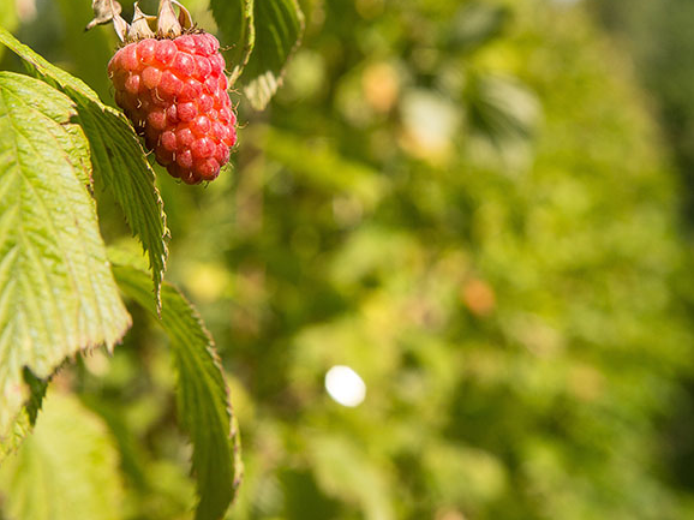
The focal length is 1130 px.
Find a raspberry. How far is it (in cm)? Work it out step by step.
Position in the image: (178, 102)
Opposite edges: (147, 39), (214, 178)
Size in pixels = sqrt((214 - 147)^2 + (178 - 39)^2) = 154 px
Physical size: about 2.3 cm
Depth = focal length * physical size / size in pixels = 1130 * 2.3 / 154 = 16.9 cm
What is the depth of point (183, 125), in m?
0.166
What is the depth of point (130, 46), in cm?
16.6
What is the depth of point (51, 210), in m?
0.141
